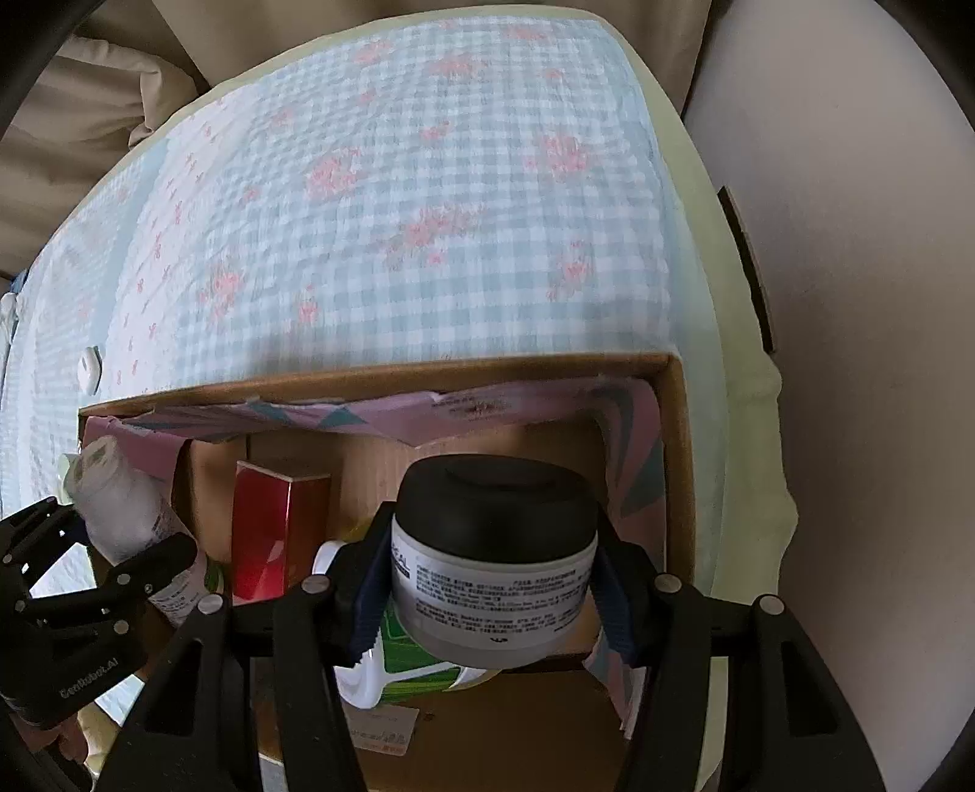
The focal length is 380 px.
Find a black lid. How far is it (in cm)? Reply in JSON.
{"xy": [479, 507], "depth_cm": 7.7}
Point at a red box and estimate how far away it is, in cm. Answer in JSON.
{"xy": [279, 510], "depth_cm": 16.4}
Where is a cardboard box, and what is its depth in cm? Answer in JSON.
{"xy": [543, 730], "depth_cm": 12.4}
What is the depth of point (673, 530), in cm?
9.1
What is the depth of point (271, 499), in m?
0.165
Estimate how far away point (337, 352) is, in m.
0.207
